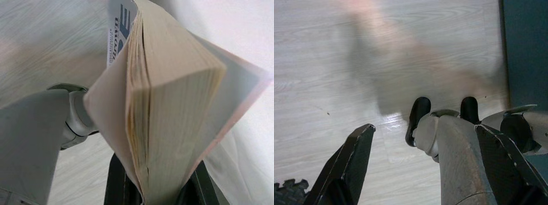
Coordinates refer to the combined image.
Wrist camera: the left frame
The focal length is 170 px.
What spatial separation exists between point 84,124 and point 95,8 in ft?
1.369

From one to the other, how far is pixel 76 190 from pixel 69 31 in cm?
63.5

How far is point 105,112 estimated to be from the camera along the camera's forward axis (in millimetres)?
66

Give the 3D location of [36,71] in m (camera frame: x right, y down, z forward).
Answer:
(-0.341, -0.093, 0.594)

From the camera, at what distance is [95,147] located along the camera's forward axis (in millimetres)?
695

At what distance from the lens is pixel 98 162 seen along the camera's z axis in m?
0.713

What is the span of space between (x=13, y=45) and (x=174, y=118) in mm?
692

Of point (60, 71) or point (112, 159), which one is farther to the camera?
point (60, 71)

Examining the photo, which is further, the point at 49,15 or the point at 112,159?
the point at 49,15

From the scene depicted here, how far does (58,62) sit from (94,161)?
40.6cm

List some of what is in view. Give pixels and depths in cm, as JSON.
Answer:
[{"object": "thick cream-paged paperback book", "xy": [171, 107], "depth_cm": 5.7}]

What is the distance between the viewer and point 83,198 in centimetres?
74.6

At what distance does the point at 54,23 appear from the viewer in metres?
0.569

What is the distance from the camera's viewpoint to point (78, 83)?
2.010ft

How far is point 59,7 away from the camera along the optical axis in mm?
561

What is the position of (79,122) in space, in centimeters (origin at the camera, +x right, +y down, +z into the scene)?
(-9.9, 4.0, 30.0)
